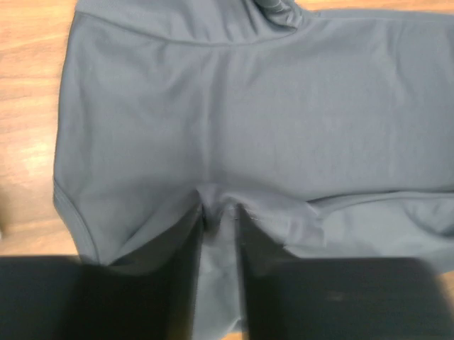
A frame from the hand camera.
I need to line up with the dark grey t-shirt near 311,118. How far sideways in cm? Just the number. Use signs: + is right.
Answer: 8.5
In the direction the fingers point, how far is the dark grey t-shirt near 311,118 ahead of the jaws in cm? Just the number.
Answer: 13.0
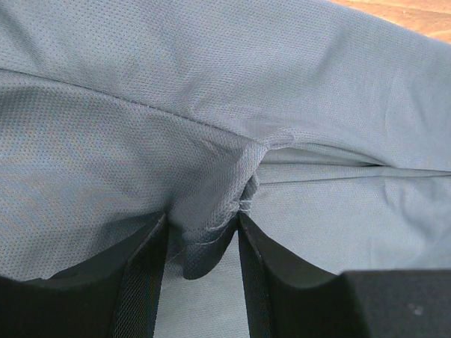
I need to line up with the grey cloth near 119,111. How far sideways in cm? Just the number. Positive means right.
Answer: -3.6
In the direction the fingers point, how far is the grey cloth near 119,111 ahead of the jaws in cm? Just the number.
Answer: 2.7
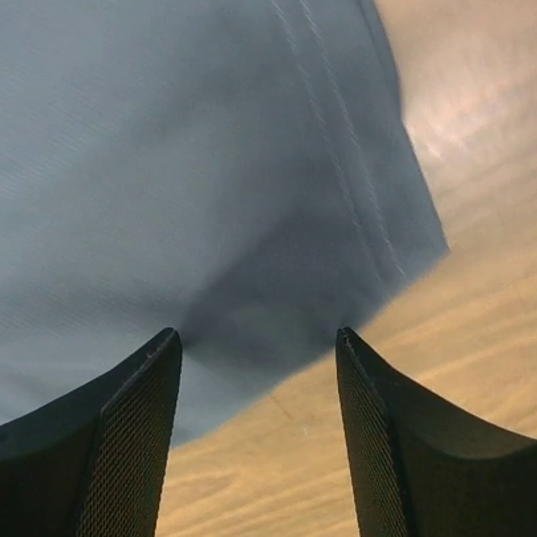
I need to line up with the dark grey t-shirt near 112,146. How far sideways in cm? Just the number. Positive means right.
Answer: -4.1
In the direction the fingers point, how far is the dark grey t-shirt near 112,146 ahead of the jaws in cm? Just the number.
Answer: 4.2
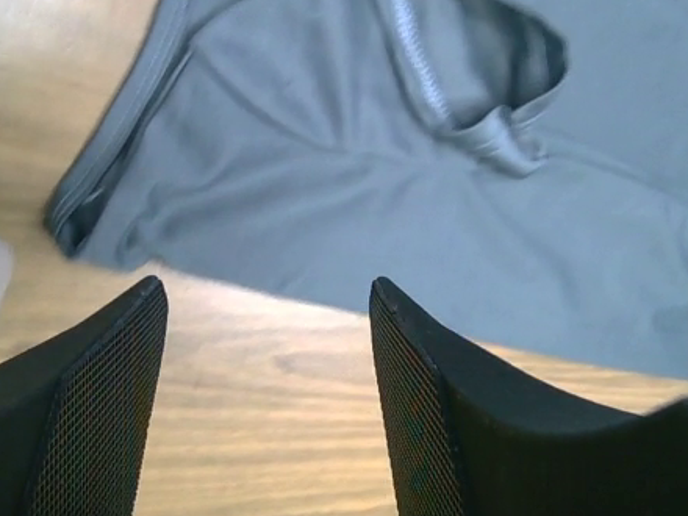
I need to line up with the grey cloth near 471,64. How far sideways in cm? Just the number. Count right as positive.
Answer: 9.5
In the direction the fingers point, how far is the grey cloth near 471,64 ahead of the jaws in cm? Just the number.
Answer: 16.4
